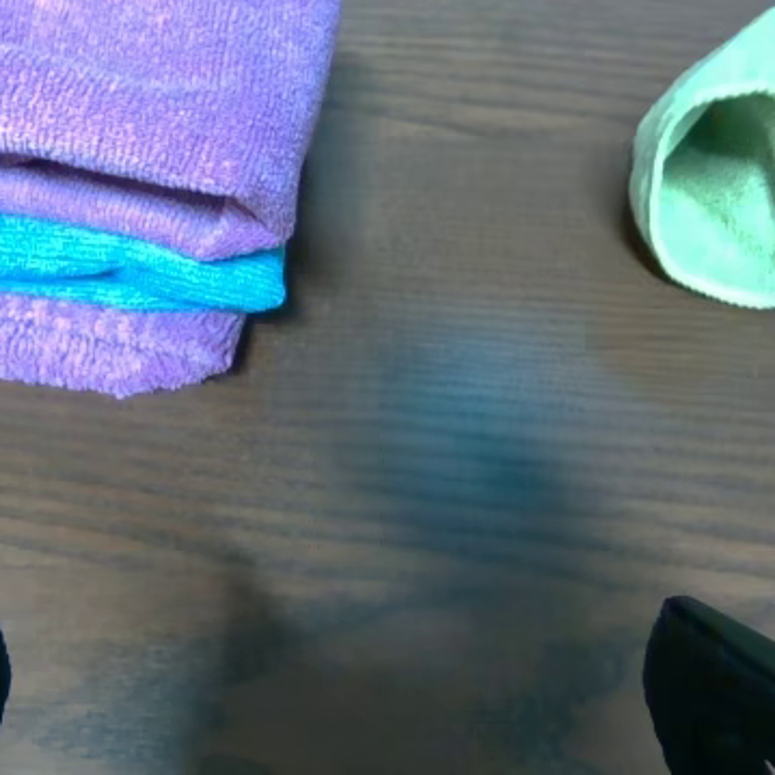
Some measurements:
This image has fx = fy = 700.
Q: How far are the tips of the gripper jaws from the cloth at <132, 104>?
A: 5.1 inches
